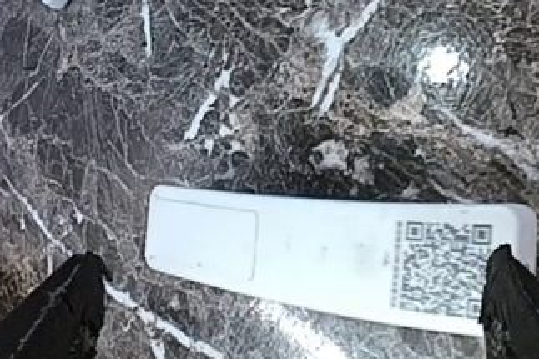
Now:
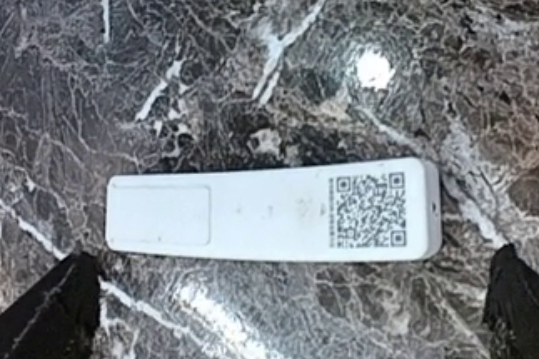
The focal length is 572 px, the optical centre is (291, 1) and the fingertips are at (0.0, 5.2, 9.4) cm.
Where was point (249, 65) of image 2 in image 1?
[306, 68]
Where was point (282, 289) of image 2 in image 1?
[358, 326]
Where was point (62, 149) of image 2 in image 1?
[109, 176]
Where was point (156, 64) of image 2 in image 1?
[202, 75]
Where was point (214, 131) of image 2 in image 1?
[271, 146]
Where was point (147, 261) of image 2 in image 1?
[205, 296]
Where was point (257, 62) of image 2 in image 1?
[315, 64]
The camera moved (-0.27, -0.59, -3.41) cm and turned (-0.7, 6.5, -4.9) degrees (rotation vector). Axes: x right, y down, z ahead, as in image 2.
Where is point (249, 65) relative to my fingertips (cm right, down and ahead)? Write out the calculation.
In image 1: (306, 68)
Lens distortion: small
With the camera's turn undone = (306, 68) rotated by (0.7, -6.5, 4.9) degrees = (236, 59)
Shift in x = 236 - 249 = -13 px
Pixels from centre = 236 - 291 = -55 px
Depth = (focal length * move right - pixels from centre * move ahead) / shift = (572 * (-0.27) - (-55) * (-3.41)) / (-13) = (-154.44 - 187.55) / (-13) = -341.99 / (-13) = 26.3 cm
Right of the camera = (x - centre x) * depth / focal length = (249 - 291) * 26.3 / 572 = -1.9 cm
Down from the camera = (y - centre y) * depth / focal length = (65 - 1) * 26.3 / 572 = 2.9 cm
From the fingertips = (right, down, depth) - fingertips = (-1.9, 2.9, 26.3) - (0.0, 5.2, 9.4) = (-1.9, -2.3, 16.9) cm
Between the fingers? no
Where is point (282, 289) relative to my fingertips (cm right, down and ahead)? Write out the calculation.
In image 1: (358, 326)
Lens distortion: too large to triangulate
Estimated depth ~ 21.1 cm
Right of the camera ~ -0.4 cm
Down from the camera ~ 11.6 cm
From the fingertips = (right, down, depth) - fingertips = (-0.4, 11.6, 21.1) - (0.0, 5.2, 9.4) = (-0.4, 6.4, 11.7) cm
Between the fingers? no
